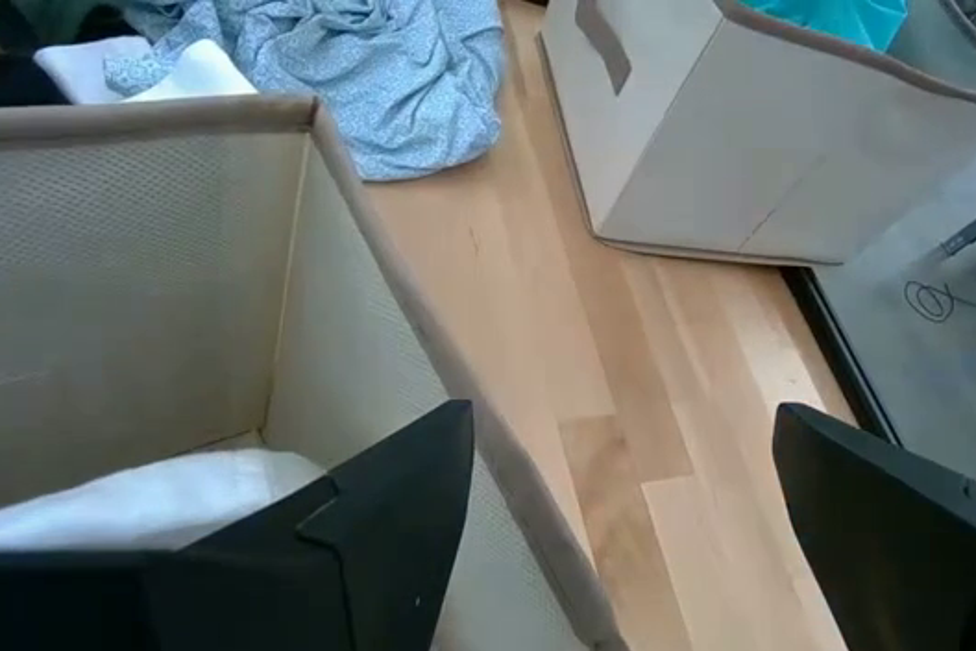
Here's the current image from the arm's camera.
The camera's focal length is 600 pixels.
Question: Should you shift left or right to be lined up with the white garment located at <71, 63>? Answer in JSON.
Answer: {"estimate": "left"}

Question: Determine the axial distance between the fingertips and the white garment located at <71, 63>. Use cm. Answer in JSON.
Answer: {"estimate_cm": 24.0}

